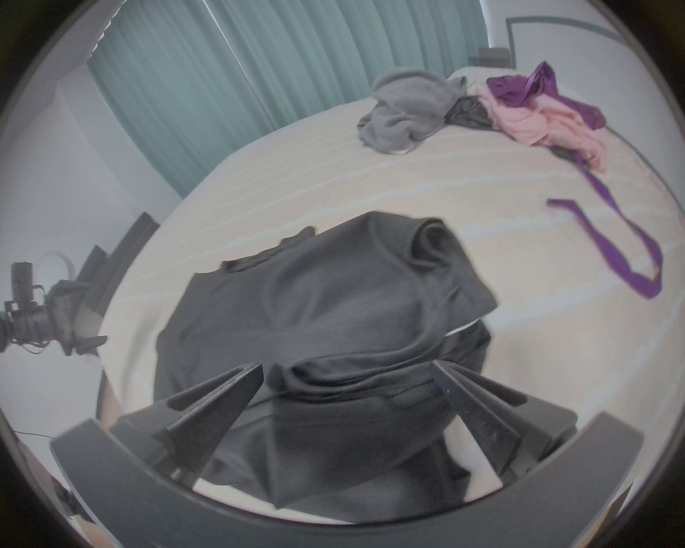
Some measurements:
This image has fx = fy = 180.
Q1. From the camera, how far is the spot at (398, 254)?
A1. 4.9 in.

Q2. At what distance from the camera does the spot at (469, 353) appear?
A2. 3.4 in.

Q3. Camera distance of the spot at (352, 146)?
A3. 12.7 in.

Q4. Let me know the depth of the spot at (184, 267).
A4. 11.2 in.

